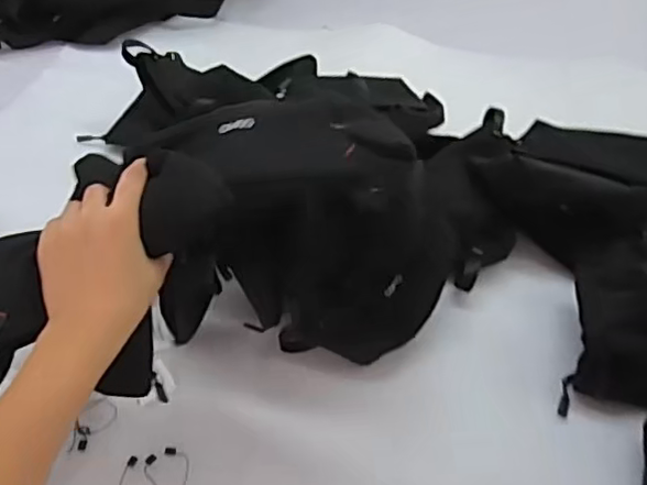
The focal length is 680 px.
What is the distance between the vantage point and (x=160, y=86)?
2.955 feet

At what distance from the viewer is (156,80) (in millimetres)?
905

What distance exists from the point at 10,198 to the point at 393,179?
0.522 metres

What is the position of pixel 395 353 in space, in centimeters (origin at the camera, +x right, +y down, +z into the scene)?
(6.6, 11.1, 71.0)

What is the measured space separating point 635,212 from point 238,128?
487 mm

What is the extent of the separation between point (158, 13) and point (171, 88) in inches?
15.15

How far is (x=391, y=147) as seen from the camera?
2.014 feet

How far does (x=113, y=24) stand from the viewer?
1.165 metres

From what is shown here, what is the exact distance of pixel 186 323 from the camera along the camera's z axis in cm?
69.9

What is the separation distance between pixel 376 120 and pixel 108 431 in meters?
0.397

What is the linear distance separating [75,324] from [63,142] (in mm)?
593

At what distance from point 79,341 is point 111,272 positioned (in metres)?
0.051

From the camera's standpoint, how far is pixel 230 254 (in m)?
0.657

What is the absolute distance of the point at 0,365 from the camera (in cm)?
43.6

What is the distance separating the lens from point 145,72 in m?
0.913

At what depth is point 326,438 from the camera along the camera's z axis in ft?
2.101

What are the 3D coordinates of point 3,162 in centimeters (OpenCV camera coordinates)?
(-45.4, -11.5, 89.6)

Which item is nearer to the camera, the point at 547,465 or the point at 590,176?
the point at 547,465

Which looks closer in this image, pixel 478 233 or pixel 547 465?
pixel 547 465

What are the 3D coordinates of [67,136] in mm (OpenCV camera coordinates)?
(-378, -157, 942)
